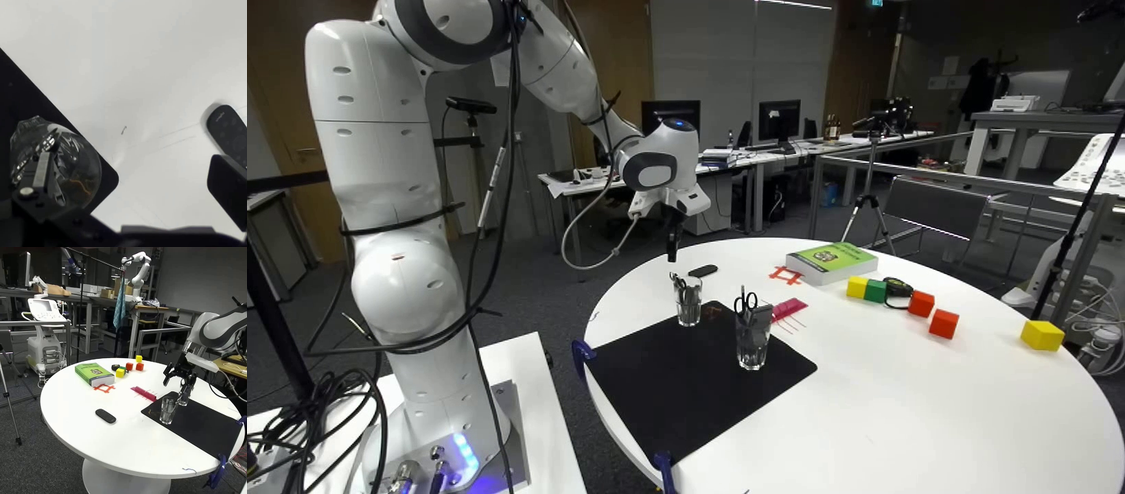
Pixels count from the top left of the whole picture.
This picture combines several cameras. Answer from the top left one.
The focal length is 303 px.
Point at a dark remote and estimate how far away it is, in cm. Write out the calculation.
Pixel: (232, 134)
Edge pixels: (216, 145), (245, 124)
Apparent span = √((245 - 216)² + (145 - 124)²) = 36 px
Actual span ≈ 5.8 cm
Depth = focal length · actual span / apparent span = 303 · 5.8 / 36 = 48.8 cm
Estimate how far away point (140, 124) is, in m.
0.422
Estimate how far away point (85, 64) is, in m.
0.378
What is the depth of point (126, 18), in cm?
37.9
